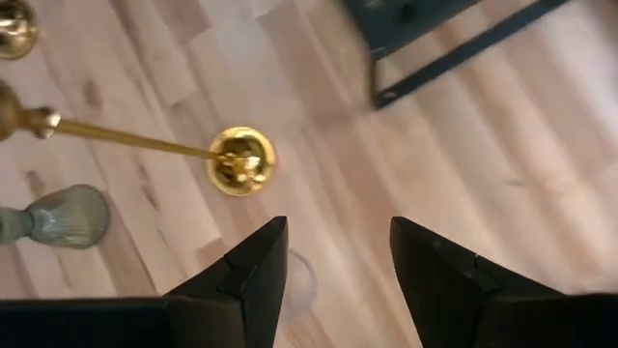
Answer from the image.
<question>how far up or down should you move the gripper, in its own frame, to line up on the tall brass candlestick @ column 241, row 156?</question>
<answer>Down 3.4 cm</answer>
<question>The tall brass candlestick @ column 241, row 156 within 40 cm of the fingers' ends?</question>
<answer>Yes</answer>
